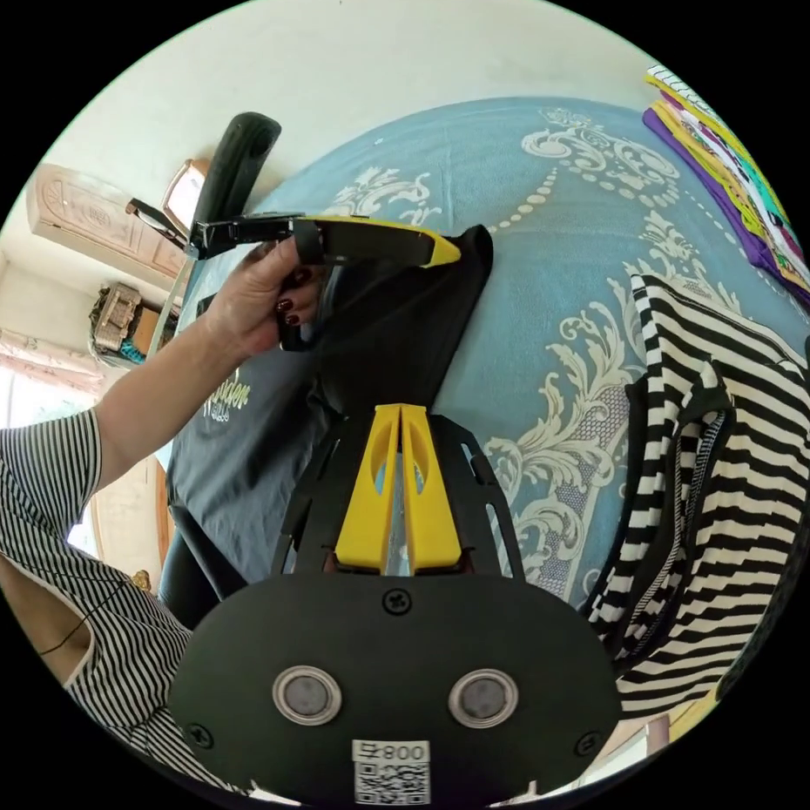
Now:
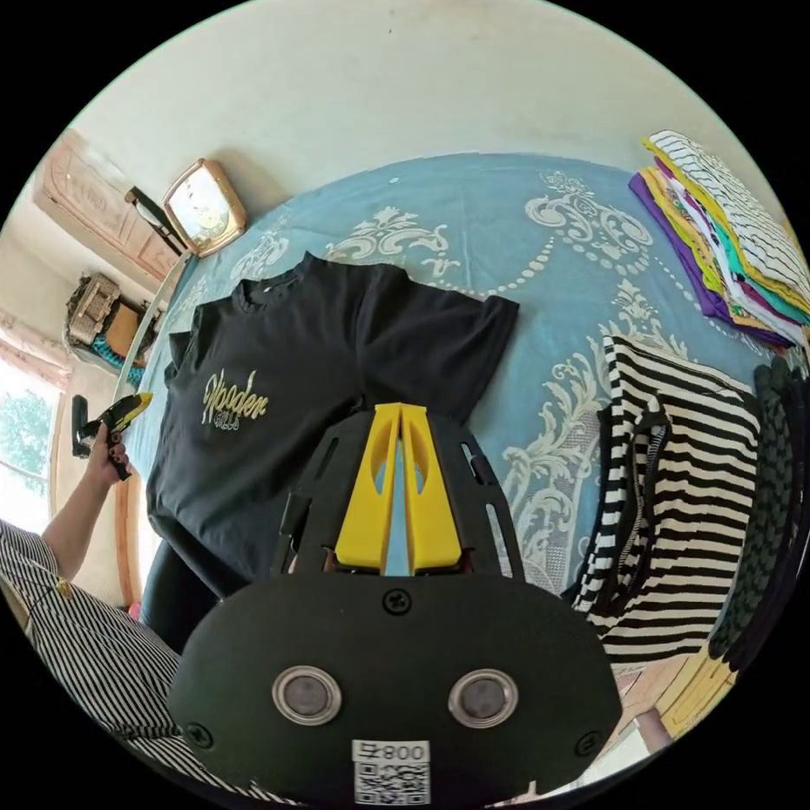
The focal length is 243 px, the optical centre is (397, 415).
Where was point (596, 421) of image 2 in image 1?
[623, 400]
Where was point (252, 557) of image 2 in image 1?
[237, 546]
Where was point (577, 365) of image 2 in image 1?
[595, 319]
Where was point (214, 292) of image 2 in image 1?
[217, 284]
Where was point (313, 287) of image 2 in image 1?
hidden
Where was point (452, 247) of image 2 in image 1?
[434, 194]
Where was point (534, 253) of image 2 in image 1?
[533, 186]
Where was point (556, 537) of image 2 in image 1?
[554, 567]
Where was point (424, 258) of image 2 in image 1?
[403, 211]
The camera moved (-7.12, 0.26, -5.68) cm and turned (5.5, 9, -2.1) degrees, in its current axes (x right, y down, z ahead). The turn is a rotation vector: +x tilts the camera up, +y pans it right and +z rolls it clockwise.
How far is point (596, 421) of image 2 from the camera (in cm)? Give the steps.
Same point in image 1: (623, 400)
Lens distortion: too large to triangulate
Estimated depth ≈ 20.6 cm
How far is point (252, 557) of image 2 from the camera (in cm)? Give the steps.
Same point in image 1: (237, 546)
Lens distortion: too large to triangulate
Estimated depth ≈ 27.7 cm
